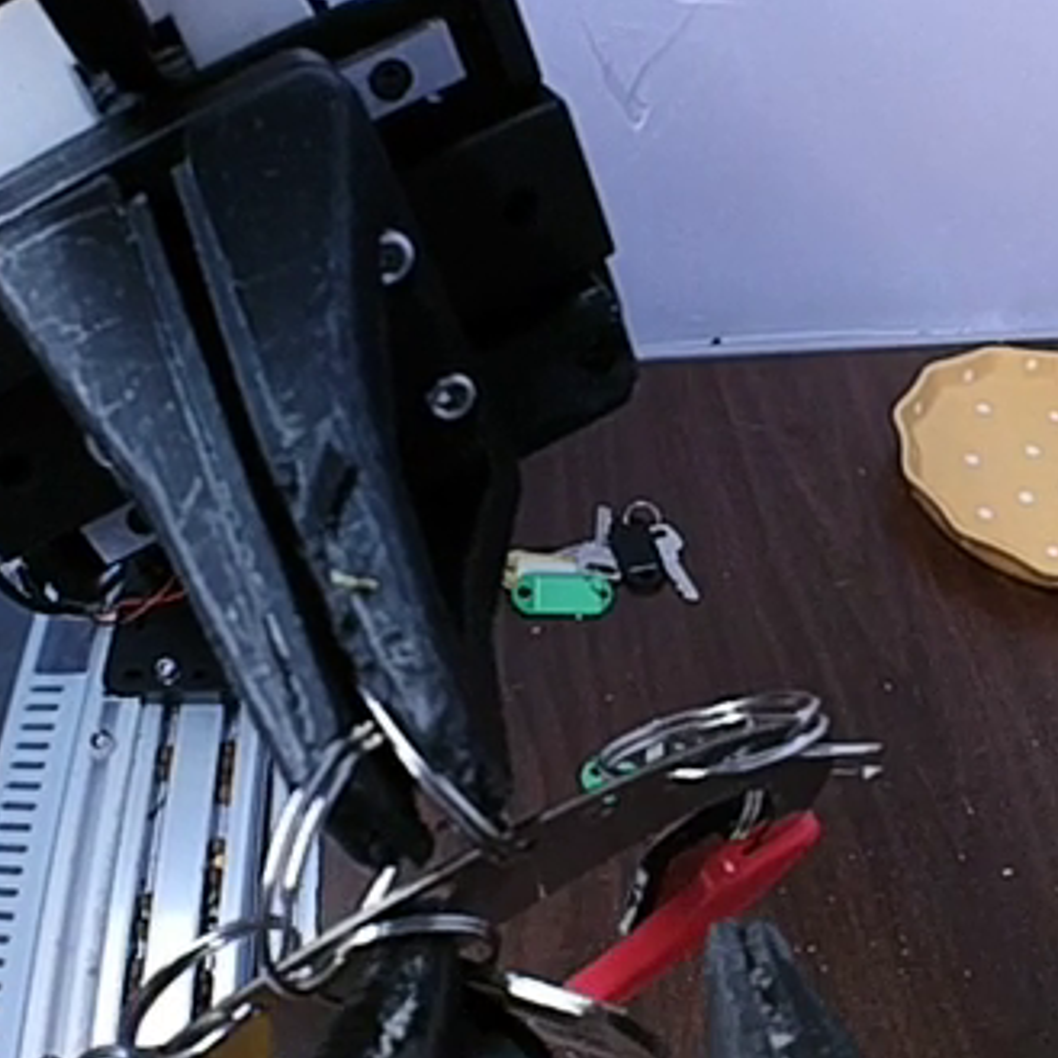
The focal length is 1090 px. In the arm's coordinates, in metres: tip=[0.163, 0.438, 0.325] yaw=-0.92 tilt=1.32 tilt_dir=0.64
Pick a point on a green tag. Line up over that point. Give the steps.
Green tag: at (574, 596)
Going straight down, the gripper lands at: (581, 972)
Gap right in the image ~ 0.009 m
Gap up in the image ~ 0.317 m
Image right, in the arm's axes = (cos(yaw), sin(yaw)) = (cos(-0.92), sin(-0.92)) = (0.606, -0.796)
Image up, in the arm's axes = (-sin(yaw), cos(yaw)) = (0.796, 0.606)
Move = gap right * image right + gap up * image up = 0.009 * (0.606, -0.796) + 0.317 * (0.796, 0.606) = (0.258, 0.185) m
New position = tip + move = (0.163, 0.438) + (0.258, 0.185) = (0.421, 0.623) m
Distance to move = sqrt(0.258**2 + 0.185**2) = 0.317 m
Lined up to begin with (within 0.02 m)? 0.317 >= 0.02, so no
